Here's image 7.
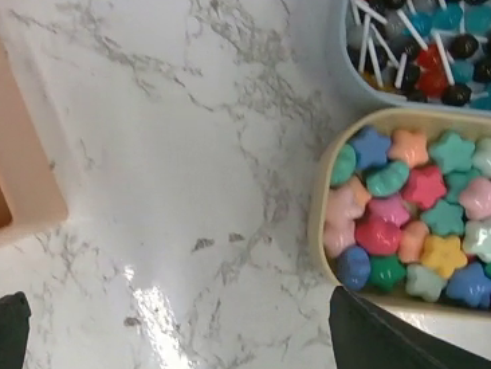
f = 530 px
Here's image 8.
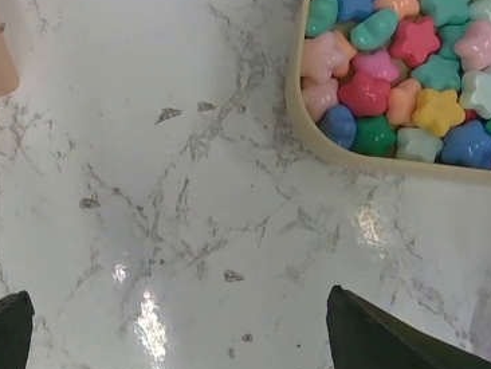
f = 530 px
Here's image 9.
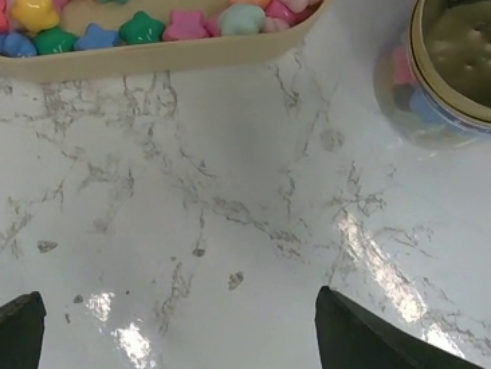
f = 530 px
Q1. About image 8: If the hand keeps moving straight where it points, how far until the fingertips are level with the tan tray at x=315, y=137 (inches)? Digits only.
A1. 4.2

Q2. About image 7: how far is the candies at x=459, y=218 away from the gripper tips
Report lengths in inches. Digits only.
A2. 8.0

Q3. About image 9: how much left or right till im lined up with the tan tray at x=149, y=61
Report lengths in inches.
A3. 0.6 to the left

